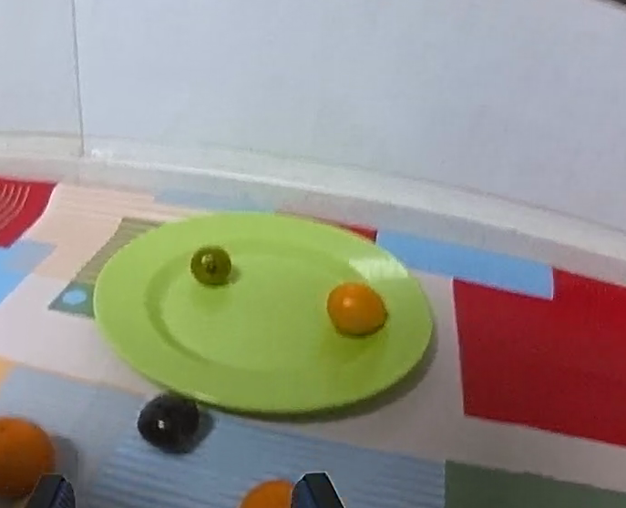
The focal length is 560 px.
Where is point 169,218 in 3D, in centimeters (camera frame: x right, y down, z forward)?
(-11.9, -3.1, 46.0)

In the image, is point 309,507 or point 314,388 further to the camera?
point 314,388

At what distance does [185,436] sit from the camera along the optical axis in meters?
0.254

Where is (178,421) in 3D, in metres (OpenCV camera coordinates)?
(-0.063, 0.080, 0.253)

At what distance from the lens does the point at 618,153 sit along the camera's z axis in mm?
424

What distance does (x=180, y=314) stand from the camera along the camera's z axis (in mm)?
355

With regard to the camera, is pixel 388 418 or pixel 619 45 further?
pixel 619 45

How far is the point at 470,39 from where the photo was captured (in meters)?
0.405

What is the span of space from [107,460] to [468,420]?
0.670ft

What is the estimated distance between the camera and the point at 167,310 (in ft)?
1.161

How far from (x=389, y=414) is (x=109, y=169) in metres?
0.331

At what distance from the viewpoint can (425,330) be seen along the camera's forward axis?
35.1cm

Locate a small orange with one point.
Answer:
[354, 309]

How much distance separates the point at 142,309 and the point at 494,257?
0.291 metres

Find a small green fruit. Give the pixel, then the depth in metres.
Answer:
(210, 266), 0.377 metres

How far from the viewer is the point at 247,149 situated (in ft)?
1.560

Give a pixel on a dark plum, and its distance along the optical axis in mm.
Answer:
(167, 421), 251 mm

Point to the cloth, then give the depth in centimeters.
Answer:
(566, 349), 38.6 centimeters

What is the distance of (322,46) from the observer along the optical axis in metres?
0.425

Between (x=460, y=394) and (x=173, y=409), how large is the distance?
0.578 ft

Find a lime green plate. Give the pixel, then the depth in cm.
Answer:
(266, 365), 32.3 cm

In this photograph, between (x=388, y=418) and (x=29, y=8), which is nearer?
(x=388, y=418)
